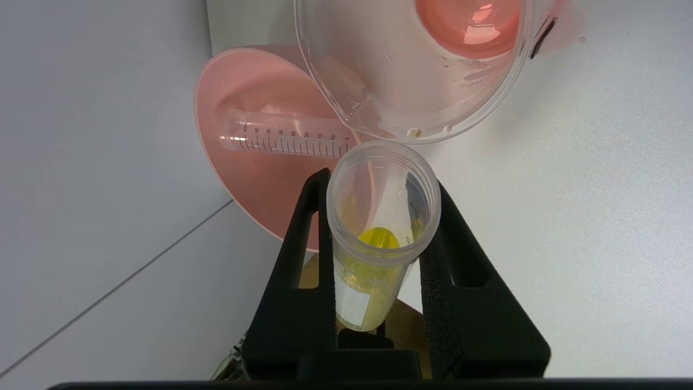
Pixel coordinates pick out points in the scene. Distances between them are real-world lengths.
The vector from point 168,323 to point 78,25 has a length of 14.4 inches.
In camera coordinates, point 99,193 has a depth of 11.2 inches.
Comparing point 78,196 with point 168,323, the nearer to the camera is point 78,196.
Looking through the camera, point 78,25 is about 8.6 inches away.
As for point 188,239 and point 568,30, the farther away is point 188,239.
